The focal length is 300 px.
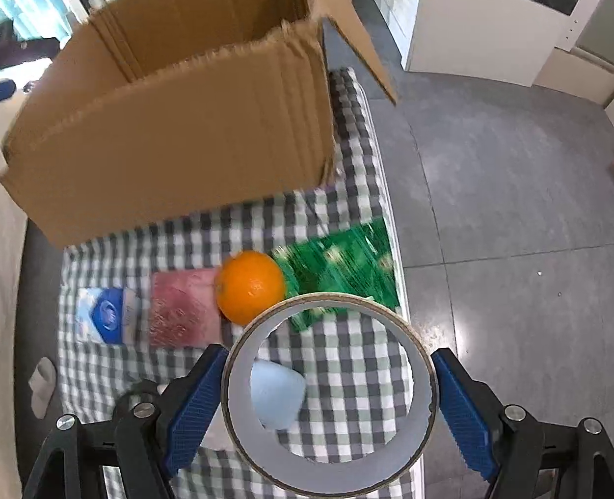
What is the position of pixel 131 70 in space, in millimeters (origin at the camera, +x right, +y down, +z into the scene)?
(-257, -262, 323)

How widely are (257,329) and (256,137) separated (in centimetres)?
11.7

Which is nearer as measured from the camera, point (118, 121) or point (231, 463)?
point (118, 121)

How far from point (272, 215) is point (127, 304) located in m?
0.163

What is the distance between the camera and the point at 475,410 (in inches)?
2.58

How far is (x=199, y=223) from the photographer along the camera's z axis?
0.271 meters

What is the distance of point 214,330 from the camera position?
233 millimetres

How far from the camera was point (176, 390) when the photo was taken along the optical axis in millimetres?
80

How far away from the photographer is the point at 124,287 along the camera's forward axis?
0.253 metres

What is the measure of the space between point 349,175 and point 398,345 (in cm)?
15.2

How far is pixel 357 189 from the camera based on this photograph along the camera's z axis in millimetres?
257

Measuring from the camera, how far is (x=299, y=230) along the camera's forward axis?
25.8cm

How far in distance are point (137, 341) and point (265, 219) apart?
16.5cm

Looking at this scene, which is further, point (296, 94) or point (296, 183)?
point (296, 183)

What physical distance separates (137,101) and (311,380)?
0.224 meters

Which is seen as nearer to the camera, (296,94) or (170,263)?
(296,94)

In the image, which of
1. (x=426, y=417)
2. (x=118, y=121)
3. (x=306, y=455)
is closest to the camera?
(x=426, y=417)

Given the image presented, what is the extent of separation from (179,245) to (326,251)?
136 millimetres

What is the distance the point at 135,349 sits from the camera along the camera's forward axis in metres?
0.233

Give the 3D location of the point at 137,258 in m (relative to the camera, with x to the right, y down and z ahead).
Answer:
(-0.166, 0.006, 0.260)

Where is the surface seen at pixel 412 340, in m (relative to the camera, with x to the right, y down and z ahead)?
(0.038, 0.033, 0.101)

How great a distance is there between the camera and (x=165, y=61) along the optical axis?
0.333m

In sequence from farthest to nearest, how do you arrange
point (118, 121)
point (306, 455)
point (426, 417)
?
point (306, 455) → point (118, 121) → point (426, 417)
